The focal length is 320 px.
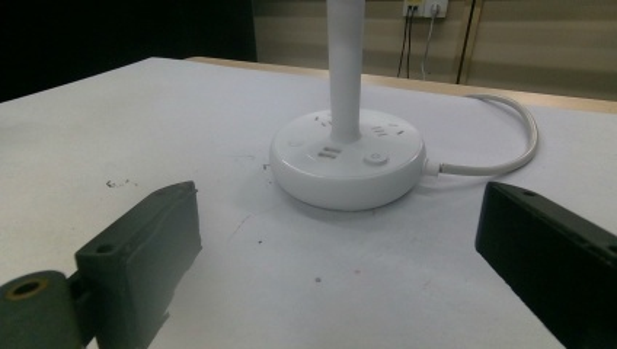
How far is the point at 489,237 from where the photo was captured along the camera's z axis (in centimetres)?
8.8

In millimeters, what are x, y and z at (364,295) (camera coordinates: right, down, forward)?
(28, 62, 159)

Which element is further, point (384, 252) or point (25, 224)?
point (25, 224)

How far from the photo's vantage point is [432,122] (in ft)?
1.039

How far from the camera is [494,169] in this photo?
228mm

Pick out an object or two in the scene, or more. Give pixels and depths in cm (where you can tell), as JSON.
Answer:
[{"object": "stem", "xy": [345, 66], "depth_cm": 20.2}, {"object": "cable", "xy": [504, 167]}]

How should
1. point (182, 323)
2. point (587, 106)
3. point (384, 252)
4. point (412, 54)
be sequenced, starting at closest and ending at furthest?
point (182, 323)
point (384, 252)
point (587, 106)
point (412, 54)

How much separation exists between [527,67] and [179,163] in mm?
1383

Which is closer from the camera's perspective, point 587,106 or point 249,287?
point 249,287

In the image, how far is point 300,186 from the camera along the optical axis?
0.209 meters

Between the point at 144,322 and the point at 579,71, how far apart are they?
1522 millimetres

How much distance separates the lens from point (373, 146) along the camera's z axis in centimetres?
22.5

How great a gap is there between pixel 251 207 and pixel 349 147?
0.269 feet

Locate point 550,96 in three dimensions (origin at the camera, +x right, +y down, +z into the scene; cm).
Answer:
(31.2, -9.9, 40.3)

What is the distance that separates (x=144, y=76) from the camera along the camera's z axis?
1.724 feet

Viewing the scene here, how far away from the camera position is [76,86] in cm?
50.4

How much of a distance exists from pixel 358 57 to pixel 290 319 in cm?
15.8

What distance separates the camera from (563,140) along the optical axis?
27.1 centimetres
